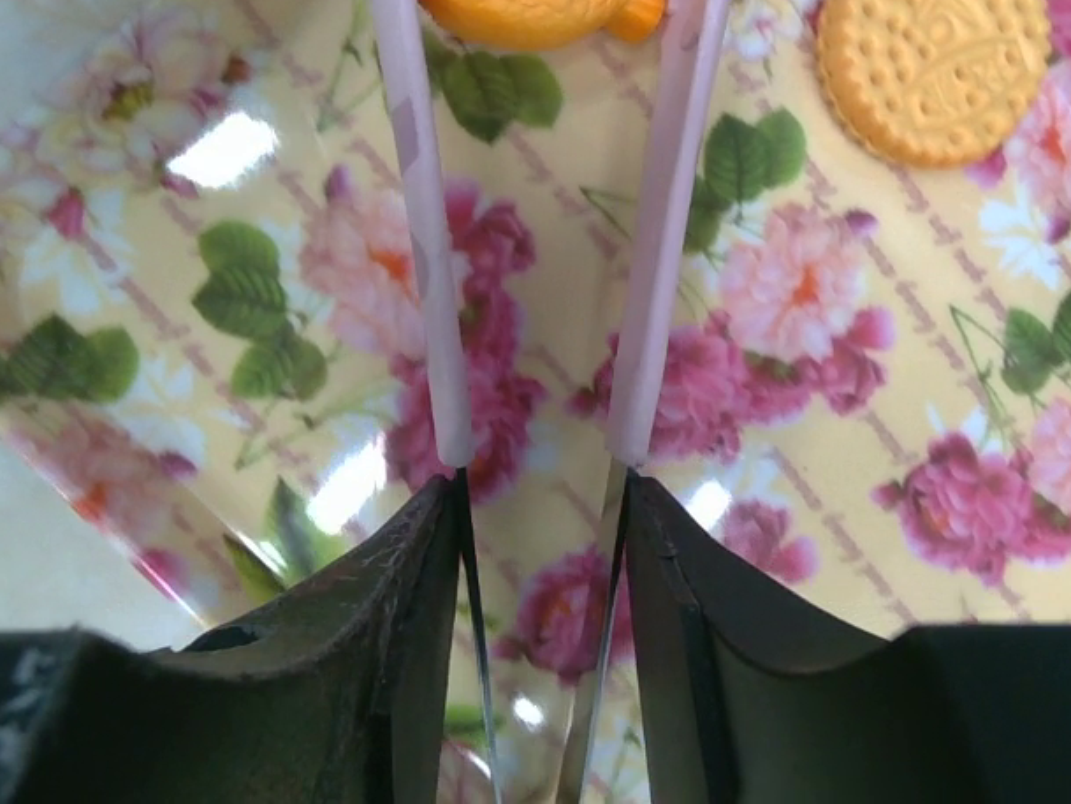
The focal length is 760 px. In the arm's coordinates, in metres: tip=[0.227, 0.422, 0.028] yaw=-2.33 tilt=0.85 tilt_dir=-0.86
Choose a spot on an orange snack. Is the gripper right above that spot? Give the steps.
Orange snack: at (521, 4)
Going straight down, the gripper lands at: (547, 487)
Error right in the image ≈ -0.007 m
Error up in the image ≈ 0.087 m
Image right, in the arm's axes = (cos(yaw), sin(yaw)) = (cos(-2.33), sin(-2.33)) = (-0.688, -0.725)
Image up, in the arm's axes = (-sin(yaw), cos(yaw)) = (0.725, -0.688)
Move = error right × image right + error up × image up = -0.007 × (-0.688, -0.725) + 0.087 × (0.725, -0.688) = (0.068, -0.055) m
Target = tip + move = (0.227, 0.422) + (0.068, -0.055) = (0.295, 0.367) m
Distance to move = √(0.068² + (-0.055)²) = 0.087 m
Lined up (within 0.02 m)? 0.087 ≥ 0.02, so no
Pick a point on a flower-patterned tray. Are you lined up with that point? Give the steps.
Flower-patterned tray: at (961, 438)
Going straight down, the gripper lands at: (547, 487)
Error right in the image ≈ 0.091 m
Error up in the image ≈ 0.010 m
Image right, in the arm's axes = (cos(yaw), sin(yaw)) = (cos(-2.33), sin(-2.33)) = (-0.688, -0.725)
Image up, in the arm's axes = (-sin(yaw), cos(yaw)) = (0.725, -0.688)
Move = error right × image right + error up × image up = 0.091 × (-0.688, -0.725) + 0.010 × (0.725, -0.688) = (-0.055, -0.073) m
Target = tip + move = (0.227, 0.422) + (-0.055, -0.073) = (0.172, 0.349) m
Distance to move = √((-0.055)² + (-0.073)²) = 0.091 m
Lined up (within 0.02 m)? 0.091 ≥ 0.02, so no
